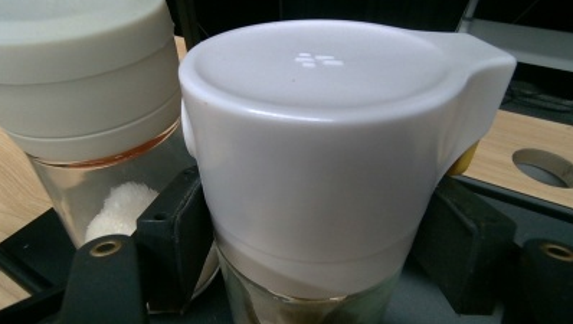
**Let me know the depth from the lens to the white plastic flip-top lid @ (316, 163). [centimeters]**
4.3 centimeters

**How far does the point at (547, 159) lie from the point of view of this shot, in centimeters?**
27.5 centimeters

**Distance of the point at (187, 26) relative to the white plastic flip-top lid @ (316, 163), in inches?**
10.1 inches

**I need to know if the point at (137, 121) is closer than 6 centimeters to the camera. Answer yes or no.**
no

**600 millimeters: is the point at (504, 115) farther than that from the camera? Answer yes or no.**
no

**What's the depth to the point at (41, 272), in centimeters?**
16.7 centimeters

